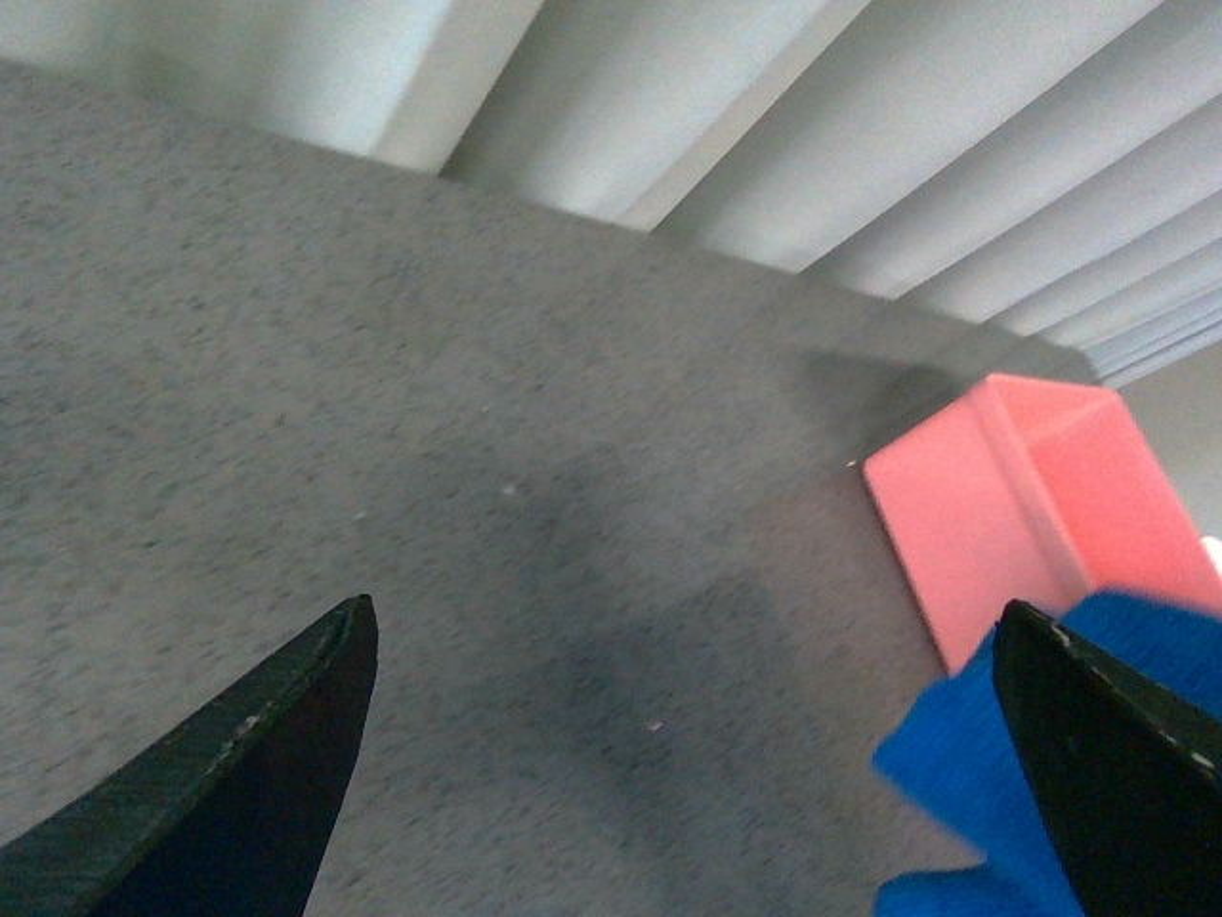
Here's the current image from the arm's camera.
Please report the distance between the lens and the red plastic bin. 50.0 cm
